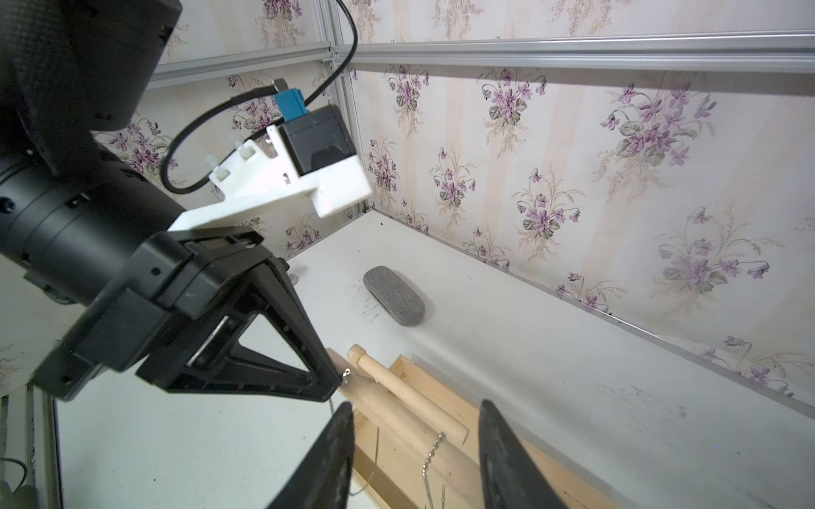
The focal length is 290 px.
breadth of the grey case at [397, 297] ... 61 mm
